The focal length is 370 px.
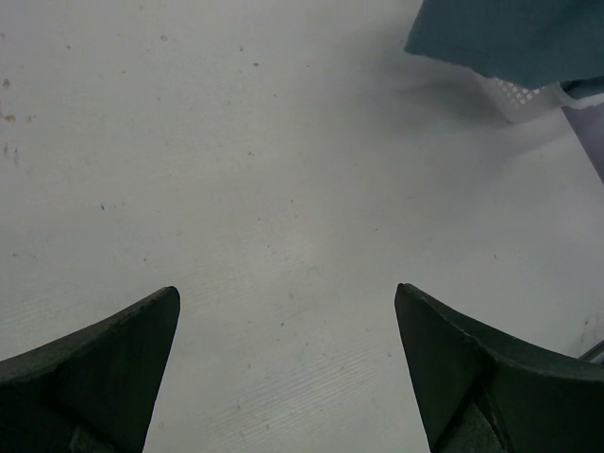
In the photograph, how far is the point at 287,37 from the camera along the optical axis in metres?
0.482

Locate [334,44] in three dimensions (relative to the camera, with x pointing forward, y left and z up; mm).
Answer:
(507, -37, 256)

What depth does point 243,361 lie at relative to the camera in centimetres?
34.2

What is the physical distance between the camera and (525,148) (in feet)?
1.896

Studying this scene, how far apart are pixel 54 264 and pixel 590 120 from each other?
84.4 cm

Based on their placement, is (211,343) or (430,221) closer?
(211,343)

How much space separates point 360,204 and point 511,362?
1.224 ft

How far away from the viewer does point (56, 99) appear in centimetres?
35.8

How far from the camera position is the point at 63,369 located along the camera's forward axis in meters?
0.076

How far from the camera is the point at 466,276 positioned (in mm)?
461

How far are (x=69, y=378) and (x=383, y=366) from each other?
0.355 metres

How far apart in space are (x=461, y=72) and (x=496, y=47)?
205 mm

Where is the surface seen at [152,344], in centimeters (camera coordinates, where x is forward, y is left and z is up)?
(12.0, 5.1, -3.8)

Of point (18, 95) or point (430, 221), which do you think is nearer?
point (18, 95)

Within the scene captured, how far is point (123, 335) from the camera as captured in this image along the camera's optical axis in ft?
0.330

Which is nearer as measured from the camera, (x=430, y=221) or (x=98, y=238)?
(x=98, y=238)

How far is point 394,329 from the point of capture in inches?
15.91
